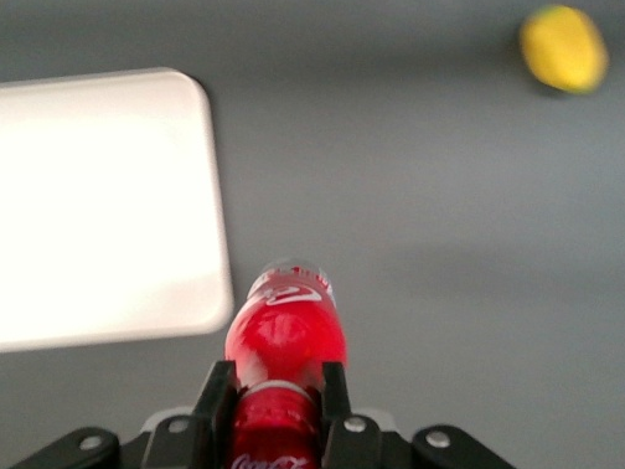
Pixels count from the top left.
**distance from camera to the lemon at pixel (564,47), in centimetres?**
About 44.0 centimetres from the camera.

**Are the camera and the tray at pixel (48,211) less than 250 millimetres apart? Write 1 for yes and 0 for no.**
0

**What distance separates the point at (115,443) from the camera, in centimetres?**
The point at (115,443) sits about 10.7 centimetres away.

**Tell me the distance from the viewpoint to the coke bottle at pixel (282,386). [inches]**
The depth is 5.2 inches.

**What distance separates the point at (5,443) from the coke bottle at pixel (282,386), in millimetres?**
Roughly 529 millimetres in a straight line.

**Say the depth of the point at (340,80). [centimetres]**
Around 46.8 centimetres.

